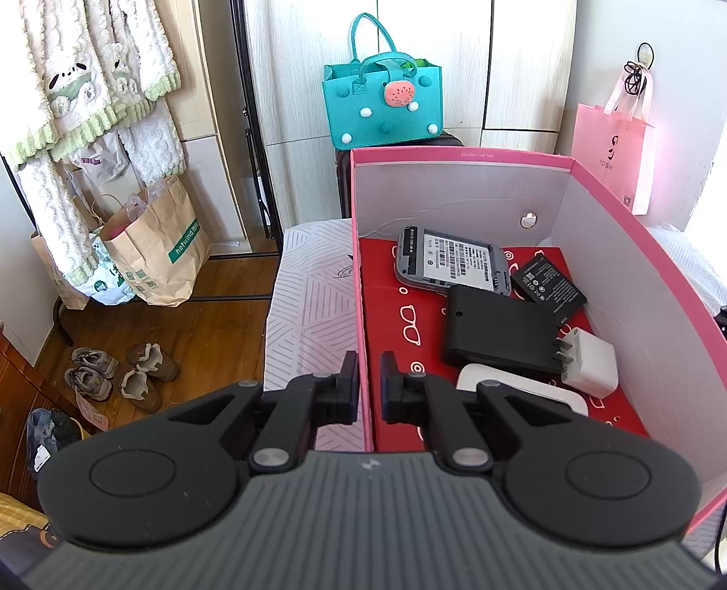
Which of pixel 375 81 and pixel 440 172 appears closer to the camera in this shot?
pixel 440 172

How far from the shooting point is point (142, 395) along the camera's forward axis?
835 millimetres

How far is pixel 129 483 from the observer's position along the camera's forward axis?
0.043 meters

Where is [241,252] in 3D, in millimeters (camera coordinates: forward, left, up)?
(1301, 498, 121)

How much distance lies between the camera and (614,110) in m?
0.695

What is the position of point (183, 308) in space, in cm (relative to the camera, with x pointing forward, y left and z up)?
(114.7, 68.5, -9.9)

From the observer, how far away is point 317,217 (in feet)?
3.790

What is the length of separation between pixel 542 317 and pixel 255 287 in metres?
1.120

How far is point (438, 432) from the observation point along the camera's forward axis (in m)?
0.068

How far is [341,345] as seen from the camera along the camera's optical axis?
0.797 feet

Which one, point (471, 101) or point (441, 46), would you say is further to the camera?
point (471, 101)

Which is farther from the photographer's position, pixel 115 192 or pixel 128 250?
pixel 115 192

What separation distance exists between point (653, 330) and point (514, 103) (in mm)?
1052

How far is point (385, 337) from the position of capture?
0.218 metres

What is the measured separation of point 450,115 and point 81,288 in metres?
1.327

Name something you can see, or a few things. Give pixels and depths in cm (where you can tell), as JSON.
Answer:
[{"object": "black battery", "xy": [548, 284], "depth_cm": 26.2}, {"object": "pink paper bag", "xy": [611, 154], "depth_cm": 73.3}, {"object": "white charger", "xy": [589, 363], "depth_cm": 19.2}, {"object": "black case", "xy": [498, 334], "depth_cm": 21.6}, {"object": "pink box", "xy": [364, 282]}]

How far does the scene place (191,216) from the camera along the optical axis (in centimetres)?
97.1

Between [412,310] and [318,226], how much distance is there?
0.558ft
